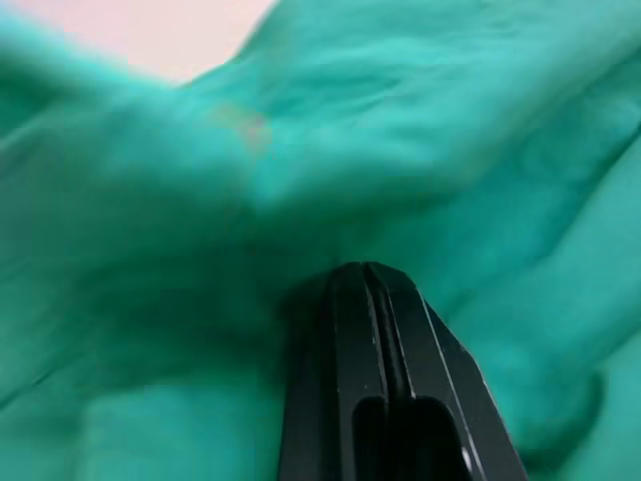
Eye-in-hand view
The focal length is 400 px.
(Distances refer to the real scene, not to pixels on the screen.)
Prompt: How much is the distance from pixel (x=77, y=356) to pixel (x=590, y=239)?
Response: about 10.9 centimeters

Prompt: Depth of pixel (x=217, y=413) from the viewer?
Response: about 7.0 centimeters

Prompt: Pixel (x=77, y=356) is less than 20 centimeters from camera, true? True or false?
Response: true

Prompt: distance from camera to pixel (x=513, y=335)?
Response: about 7.9 centimeters

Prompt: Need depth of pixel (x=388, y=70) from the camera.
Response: about 8.2 centimeters

